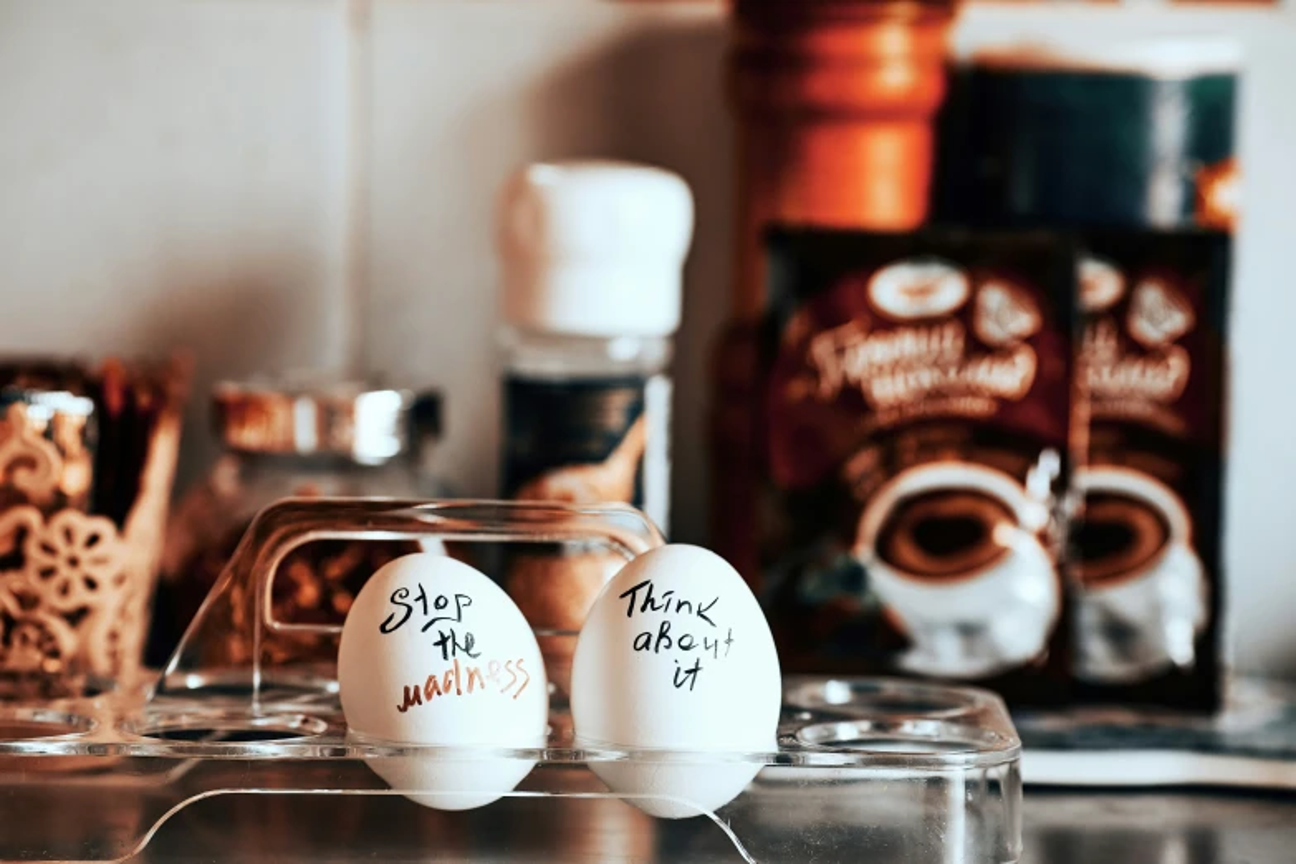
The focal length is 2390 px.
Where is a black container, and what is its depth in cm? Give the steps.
Position in the image: (1091, 136)
Edges: (942, 146), (1233, 129)
Size in the image = √((1233 − 942)² + (146 − 129)²) = 291 px
Real size ≈ 8.2 cm
Distance = focal length × real size ÷ size in the image = 2390 × 8.2 ÷ 291 = 67.3 cm
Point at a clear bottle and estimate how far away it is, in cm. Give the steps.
Position in the image: (591, 331)
Edges: (585, 500), (595, 163)
Size in the image = √((595 − 585)² + (500 − 163)²) = 337 px
Real size ≈ 9.0 cm
Distance = focal length × real size ÷ size in the image = 2390 × 9.0 ÷ 337 = 63.8 cm
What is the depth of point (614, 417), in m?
0.64
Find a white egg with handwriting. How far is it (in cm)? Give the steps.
Position in the image: (677, 684)
Edges: (674, 545), (681, 816)
Size in the image = √((681 − 674)² + (816 − 545)²) = 271 px
Real size ≈ 5.7 cm
Distance = focal length × real size ÷ size in the image = 2390 × 5.7 ÷ 271 = 50.3 cm
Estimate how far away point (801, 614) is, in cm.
63.7
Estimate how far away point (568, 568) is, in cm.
62.7
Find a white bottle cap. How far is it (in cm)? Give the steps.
Position in the image: (595, 249)
Edges: (500, 247), (687, 249)
Size in the image = √((687 − 500)² + (249 − 247)²) = 187 px
Real size ≈ 4.9 cm
Distance = focal length × real size ÷ size in the image = 2390 × 4.9 ÷ 187 = 62.6 cm
